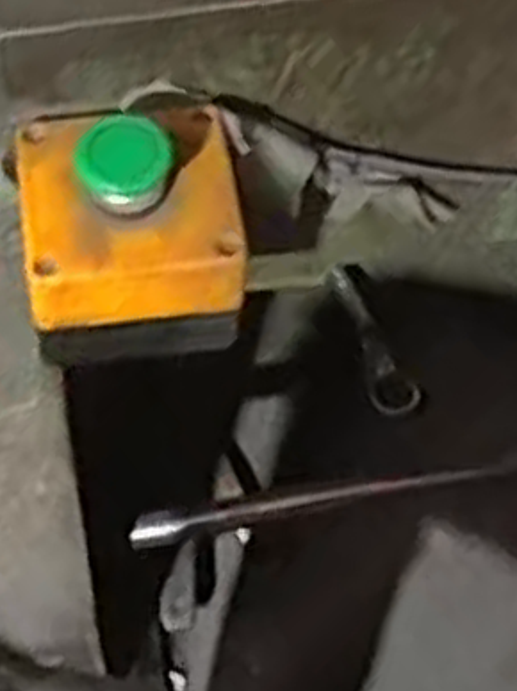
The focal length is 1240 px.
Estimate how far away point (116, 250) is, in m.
0.424
